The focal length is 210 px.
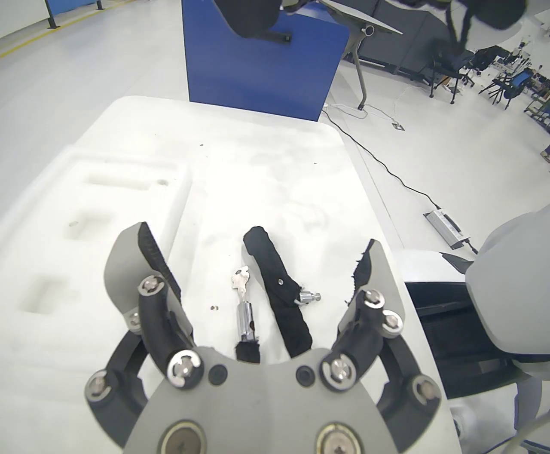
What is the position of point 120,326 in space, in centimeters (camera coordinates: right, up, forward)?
(-13.7, -9.2, 19.0)

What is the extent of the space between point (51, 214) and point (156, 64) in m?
2.605

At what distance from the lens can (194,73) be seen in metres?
0.558

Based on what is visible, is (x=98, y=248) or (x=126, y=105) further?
(x=126, y=105)

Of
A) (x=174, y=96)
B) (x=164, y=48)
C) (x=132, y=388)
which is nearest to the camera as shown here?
(x=132, y=388)

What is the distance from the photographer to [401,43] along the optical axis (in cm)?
310.1

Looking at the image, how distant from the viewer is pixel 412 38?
3020 millimetres

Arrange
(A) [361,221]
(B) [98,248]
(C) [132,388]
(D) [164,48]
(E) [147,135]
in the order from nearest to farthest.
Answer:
1. (C) [132,388]
2. (B) [98,248]
3. (A) [361,221]
4. (E) [147,135]
5. (D) [164,48]

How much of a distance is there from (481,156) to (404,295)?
3157 mm

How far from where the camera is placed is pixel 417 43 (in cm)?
307.3

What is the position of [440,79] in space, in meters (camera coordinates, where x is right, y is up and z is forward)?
(3.271, 2.797, 3.483)

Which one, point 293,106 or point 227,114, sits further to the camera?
point 293,106

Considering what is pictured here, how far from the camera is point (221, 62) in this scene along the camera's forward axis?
20.73 inches

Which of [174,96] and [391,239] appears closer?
[391,239]

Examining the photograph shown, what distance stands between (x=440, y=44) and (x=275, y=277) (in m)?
5.129

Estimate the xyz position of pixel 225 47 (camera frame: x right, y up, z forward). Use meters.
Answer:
(-0.095, 0.464, 0.499)

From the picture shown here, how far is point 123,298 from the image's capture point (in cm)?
8.2

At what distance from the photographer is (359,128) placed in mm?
1978

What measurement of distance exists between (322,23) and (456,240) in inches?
55.30

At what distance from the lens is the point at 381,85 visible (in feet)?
9.552

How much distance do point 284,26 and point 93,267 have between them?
24.34 inches

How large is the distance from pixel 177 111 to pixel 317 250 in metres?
0.479

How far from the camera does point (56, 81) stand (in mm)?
1586
